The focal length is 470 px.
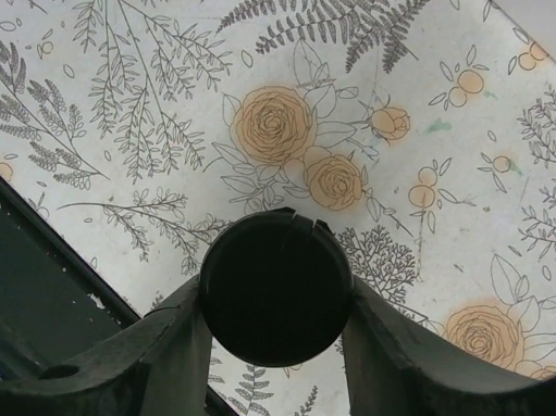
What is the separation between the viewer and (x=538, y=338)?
223mm

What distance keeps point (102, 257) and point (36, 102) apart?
0.279 ft

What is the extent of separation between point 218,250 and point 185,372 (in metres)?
0.03

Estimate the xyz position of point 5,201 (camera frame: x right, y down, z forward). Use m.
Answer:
(-0.136, -0.003, 0.235)

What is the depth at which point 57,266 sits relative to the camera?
231 mm

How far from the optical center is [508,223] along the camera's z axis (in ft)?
0.74

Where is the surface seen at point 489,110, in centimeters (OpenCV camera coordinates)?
(10.3, -4.8, 23.0)

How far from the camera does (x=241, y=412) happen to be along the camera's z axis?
226mm

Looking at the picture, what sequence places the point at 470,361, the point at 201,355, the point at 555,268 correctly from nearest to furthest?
the point at 470,361 → the point at 201,355 → the point at 555,268

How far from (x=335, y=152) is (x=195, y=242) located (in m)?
0.08

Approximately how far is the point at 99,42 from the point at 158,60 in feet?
0.10

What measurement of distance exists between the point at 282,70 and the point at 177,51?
53 millimetres

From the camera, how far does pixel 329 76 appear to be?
23.3 cm

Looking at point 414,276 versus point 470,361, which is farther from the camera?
point 414,276

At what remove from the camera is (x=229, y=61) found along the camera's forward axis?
235 mm

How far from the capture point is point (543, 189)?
22.7 cm

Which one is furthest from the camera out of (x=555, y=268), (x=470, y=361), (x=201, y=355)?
(x=555, y=268)

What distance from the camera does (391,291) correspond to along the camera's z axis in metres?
0.23

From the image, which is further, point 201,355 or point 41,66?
point 41,66

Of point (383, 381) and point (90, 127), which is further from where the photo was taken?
point (90, 127)

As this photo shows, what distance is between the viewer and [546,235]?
226 mm

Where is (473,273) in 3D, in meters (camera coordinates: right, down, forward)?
(0.095, 0.032, 0.226)

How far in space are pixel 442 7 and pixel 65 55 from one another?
18.8 cm
